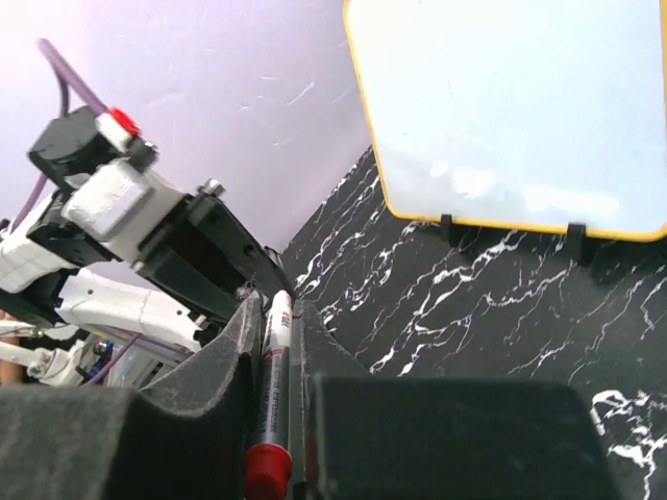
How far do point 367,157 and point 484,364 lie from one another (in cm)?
45.7

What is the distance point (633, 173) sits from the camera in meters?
0.339

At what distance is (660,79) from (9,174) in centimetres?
82.4

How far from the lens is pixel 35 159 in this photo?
1.005 feet

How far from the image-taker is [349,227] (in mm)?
720

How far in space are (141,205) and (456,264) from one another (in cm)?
36.6

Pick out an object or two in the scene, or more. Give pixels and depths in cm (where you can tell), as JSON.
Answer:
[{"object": "whiteboard", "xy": [507, 104], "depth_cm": 40.9}, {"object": "marker", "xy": [272, 385]}]

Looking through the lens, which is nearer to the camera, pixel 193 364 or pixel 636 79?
pixel 193 364

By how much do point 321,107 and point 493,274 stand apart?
46.1cm

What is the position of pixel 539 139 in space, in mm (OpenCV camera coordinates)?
(173, -94, 393)

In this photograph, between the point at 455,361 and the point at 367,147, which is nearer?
the point at 455,361

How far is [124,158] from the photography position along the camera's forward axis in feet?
0.796

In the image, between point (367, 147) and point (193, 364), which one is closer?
point (193, 364)

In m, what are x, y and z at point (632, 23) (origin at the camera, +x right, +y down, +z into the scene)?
(0.195, -0.148, 0.308)

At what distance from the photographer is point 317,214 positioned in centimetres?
82.6

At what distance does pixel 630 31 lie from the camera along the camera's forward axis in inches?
12.23

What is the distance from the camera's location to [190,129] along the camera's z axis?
0.746 m

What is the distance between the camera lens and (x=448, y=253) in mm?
537
